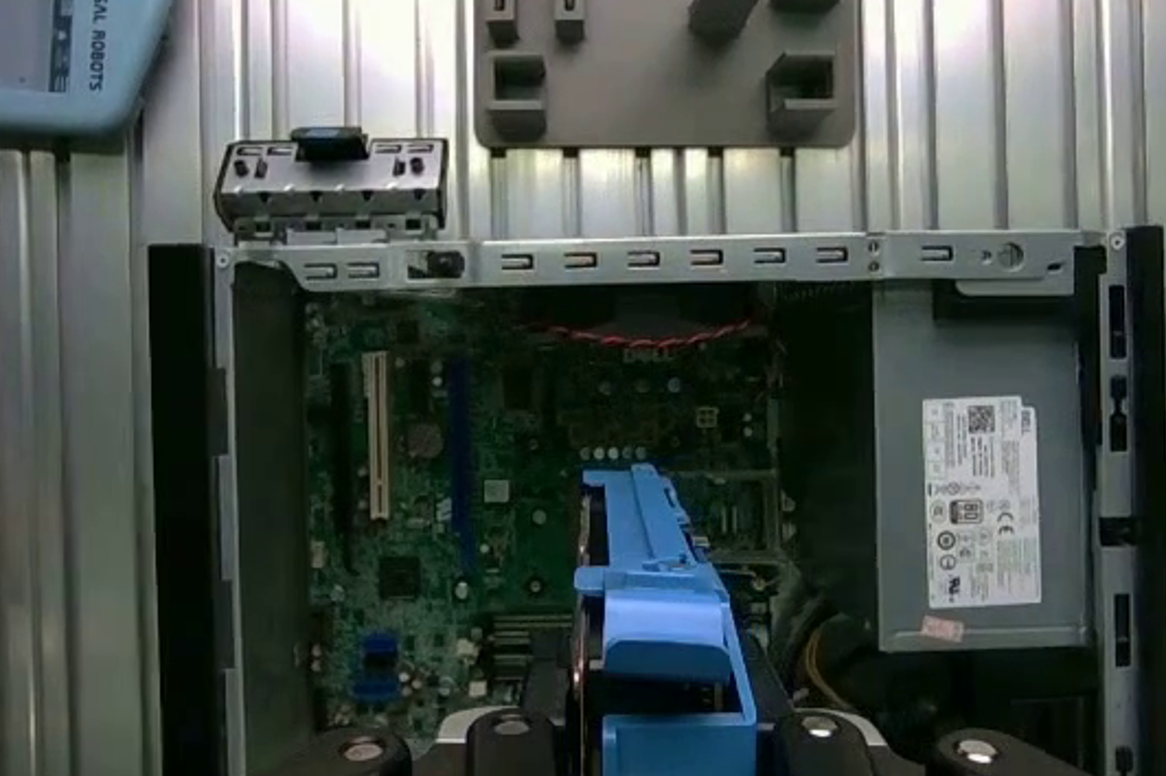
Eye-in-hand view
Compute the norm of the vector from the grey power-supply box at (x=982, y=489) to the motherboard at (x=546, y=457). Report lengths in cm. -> around 21.9 cm
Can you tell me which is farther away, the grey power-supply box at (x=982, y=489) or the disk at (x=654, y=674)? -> the grey power-supply box
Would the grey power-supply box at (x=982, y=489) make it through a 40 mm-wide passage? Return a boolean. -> false
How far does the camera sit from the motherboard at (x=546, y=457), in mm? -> around 459 mm
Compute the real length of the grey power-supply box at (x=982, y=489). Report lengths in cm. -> around 12.1 cm
